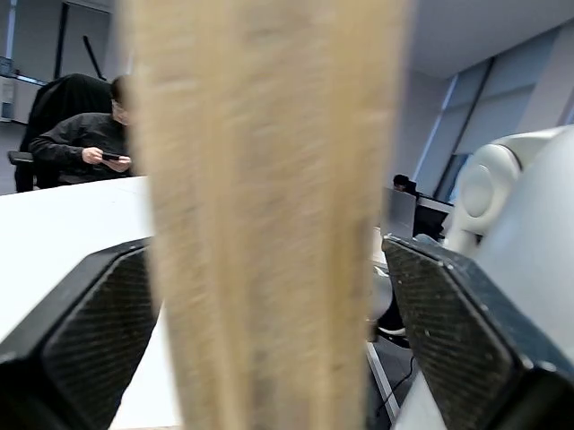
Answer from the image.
How far from point (x=82, y=272) is point (x=111, y=390) (centimetres)? Round it.

3 cm

From the camera's point of view, is point (x=47, y=302) or point (x=395, y=266) farther away?

Point (x=395, y=266)

I'd like the distance from the camera to point (x=82, y=272). Answer in centimetres. Round it.

6 cm

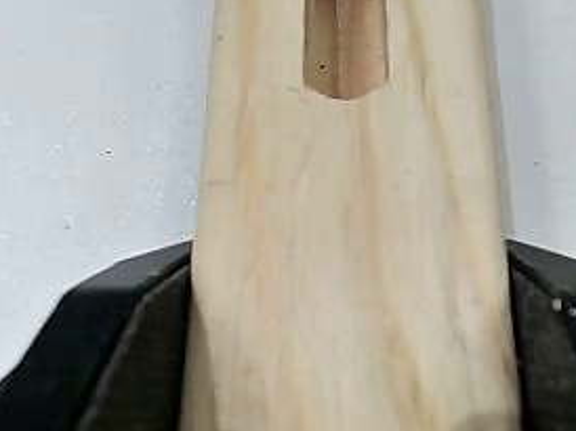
How far from point (x=478, y=183) is point (x=520, y=53) (centimetres)? Round it.

3 cm

From the camera's point of view, is point (x=314, y=371) or point (x=520, y=53) farther away?

Point (x=520, y=53)

I'd like the distance from the camera to point (x=335, y=202). Answer in centimetres. Round it.

8 cm

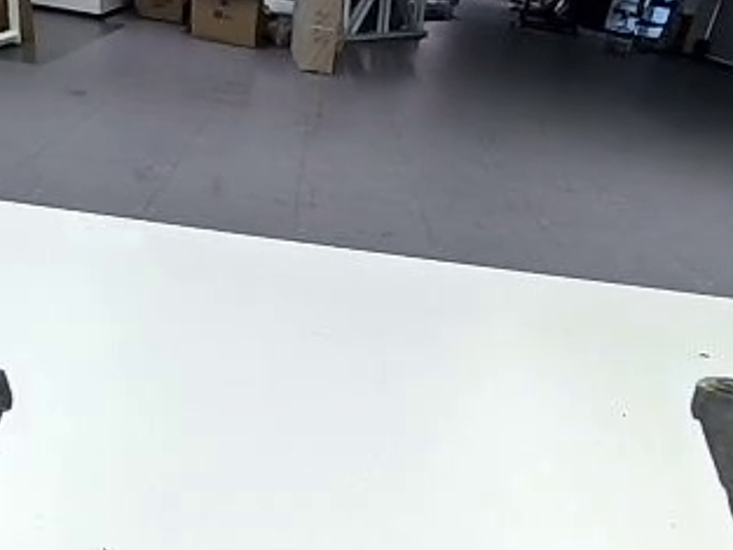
How far from point (x=160, y=228) is point (x=111, y=239) (centimetres)? Round it.

3 cm

From the camera's point of view, is point (x=668, y=385) or point (x=92, y=473) farther away?

Point (x=668, y=385)

I'd like the distance from the camera to point (x=111, y=239). Answer in centimetres. Round it.

36 cm

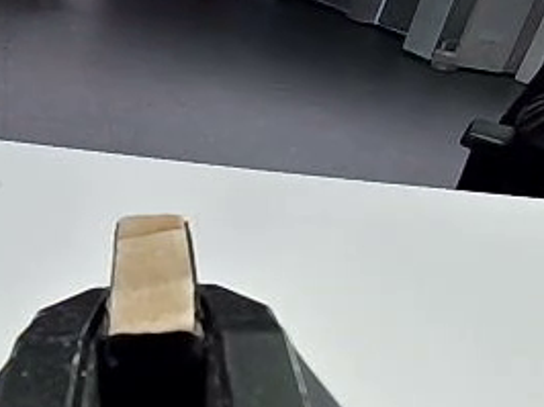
How far from point (x=542, y=289) is point (x=401, y=330) (centimetres)? Round it.

14 cm

From the camera's point of view, is point (x=405, y=381) or point (x=440, y=203) farther away?

Point (x=440, y=203)

I'd like the distance from the camera to point (x=7, y=215). Answer in centimetres. Round it.

32 cm

